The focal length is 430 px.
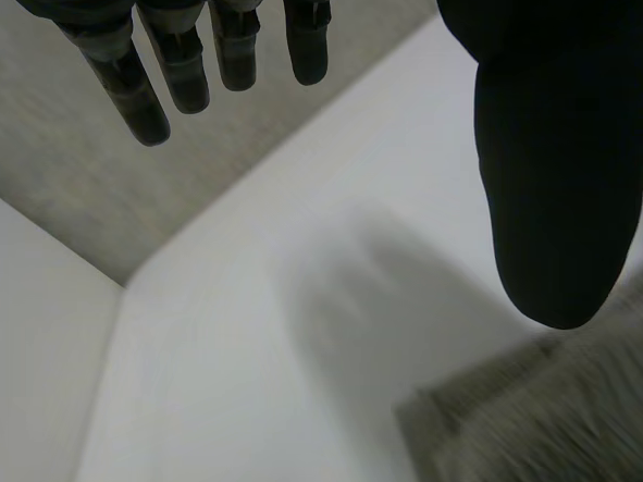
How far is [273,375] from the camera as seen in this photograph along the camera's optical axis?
0.259 m

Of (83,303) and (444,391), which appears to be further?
(83,303)

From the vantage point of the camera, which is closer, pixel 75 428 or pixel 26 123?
pixel 75 428

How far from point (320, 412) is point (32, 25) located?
0.496 metres

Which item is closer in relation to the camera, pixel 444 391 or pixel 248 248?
pixel 444 391

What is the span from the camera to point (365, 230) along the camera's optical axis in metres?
0.308

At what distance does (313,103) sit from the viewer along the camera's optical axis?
55.9 cm

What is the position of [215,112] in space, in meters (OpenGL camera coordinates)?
(-0.132, 0.160, -0.533)

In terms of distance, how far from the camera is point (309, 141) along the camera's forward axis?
0.509 m

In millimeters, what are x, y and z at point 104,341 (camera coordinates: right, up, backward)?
(-243, -112, -476)

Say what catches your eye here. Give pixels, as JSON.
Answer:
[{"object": "towel", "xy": [549, 436]}]

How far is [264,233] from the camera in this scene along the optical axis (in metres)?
0.409

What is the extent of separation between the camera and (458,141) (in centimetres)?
31.2

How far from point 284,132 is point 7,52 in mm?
313

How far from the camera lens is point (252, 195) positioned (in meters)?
0.502

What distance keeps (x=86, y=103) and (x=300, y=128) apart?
25.6cm

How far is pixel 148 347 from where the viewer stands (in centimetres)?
40.0

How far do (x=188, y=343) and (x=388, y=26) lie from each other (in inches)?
17.61
